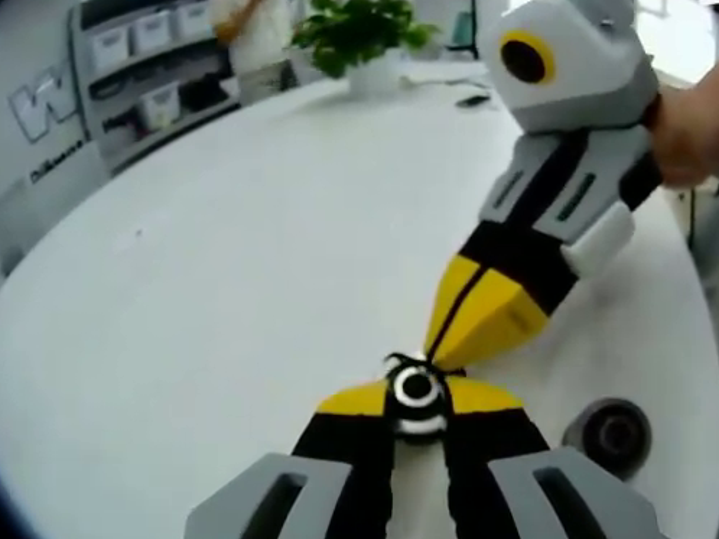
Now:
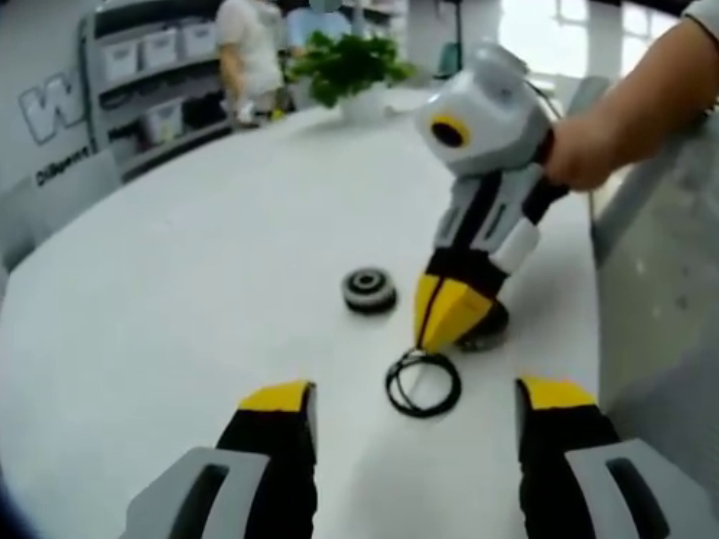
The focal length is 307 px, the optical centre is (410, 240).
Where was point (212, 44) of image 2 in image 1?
[208, 22]
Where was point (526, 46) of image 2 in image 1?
hidden
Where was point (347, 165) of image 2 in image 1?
[360, 146]
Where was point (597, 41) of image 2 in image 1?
hidden
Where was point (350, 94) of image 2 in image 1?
[360, 63]
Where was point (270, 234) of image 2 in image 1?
[254, 259]
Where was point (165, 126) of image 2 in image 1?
[161, 112]
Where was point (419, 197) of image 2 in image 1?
[468, 194]
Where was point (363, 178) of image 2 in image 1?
[383, 164]
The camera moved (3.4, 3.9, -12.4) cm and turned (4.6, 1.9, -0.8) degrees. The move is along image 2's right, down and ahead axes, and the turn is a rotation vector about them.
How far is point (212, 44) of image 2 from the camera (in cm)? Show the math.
Match in image 1: (208, 22)
Lens distortion: too large to triangulate
Estimated depth ≈ 153.2 cm
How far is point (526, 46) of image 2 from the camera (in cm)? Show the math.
Match in image 1: hidden, so can't triangulate
Estimated depth ≈ 375.1 cm
